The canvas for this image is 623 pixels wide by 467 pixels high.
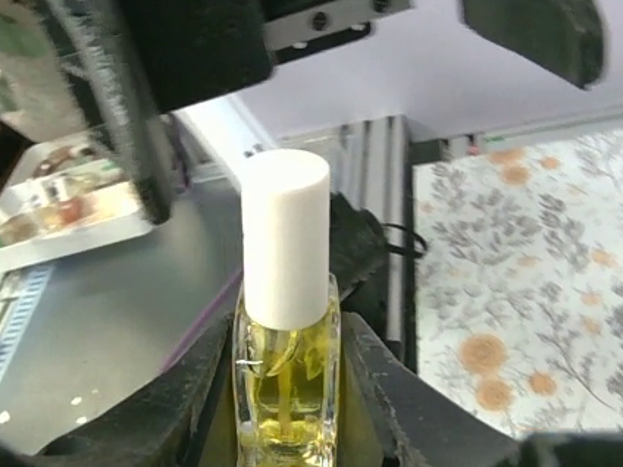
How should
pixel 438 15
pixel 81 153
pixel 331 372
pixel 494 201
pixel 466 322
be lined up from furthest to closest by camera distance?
pixel 81 153 → pixel 438 15 → pixel 494 201 → pixel 466 322 → pixel 331 372

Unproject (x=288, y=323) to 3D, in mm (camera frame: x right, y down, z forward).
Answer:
(-4, 16, 116)

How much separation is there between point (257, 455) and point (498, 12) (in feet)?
0.385

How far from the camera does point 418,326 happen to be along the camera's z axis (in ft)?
1.931

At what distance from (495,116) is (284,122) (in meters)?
0.268

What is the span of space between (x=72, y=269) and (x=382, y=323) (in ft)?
1.443

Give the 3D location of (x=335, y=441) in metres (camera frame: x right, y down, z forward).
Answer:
(0.005, 0.041, 0.125)

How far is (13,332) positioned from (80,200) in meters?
0.191

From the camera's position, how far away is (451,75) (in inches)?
30.05

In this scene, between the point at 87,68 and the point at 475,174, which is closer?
the point at 87,68

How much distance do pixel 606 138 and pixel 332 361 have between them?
0.644m

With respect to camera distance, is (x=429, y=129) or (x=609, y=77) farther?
(x=429, y=129)

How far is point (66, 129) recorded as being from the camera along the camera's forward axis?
986 mm

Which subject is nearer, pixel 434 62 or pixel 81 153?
pixel 434 62

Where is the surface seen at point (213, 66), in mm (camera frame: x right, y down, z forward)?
(-30, -50, 192)

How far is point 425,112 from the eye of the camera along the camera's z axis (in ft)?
2.641

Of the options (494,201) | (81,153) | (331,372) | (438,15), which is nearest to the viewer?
(331,372)

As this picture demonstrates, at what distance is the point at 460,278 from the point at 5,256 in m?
0.589

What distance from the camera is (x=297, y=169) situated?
4.22 inches

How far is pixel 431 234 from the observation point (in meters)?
0.661

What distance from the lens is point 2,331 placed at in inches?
30.61

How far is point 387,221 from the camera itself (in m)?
0.691

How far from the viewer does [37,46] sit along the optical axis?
2.935 ft
